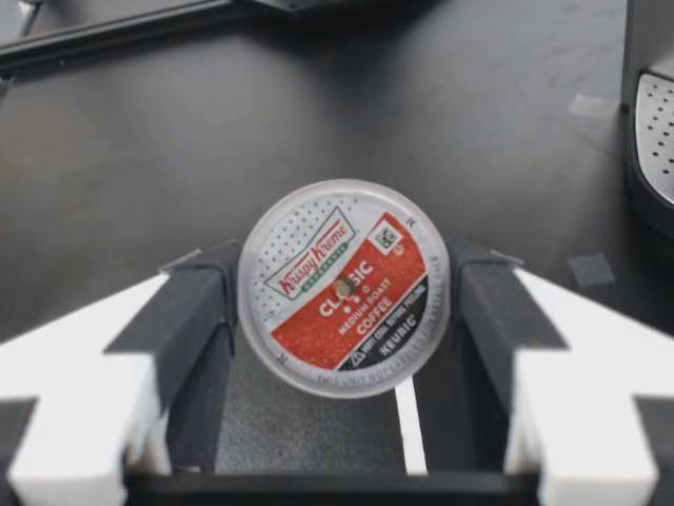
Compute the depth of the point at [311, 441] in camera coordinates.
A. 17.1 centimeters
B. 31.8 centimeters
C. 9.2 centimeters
B
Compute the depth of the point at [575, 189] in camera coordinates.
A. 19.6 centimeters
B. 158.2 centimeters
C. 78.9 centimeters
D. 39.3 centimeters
D
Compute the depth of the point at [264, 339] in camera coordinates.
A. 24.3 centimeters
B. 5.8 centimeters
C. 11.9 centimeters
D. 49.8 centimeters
C
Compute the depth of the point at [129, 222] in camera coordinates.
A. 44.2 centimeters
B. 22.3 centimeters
A
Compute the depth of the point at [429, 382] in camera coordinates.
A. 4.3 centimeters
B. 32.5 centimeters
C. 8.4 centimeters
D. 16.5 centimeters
B
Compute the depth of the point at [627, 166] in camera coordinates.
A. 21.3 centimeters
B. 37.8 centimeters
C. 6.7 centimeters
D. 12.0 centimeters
B
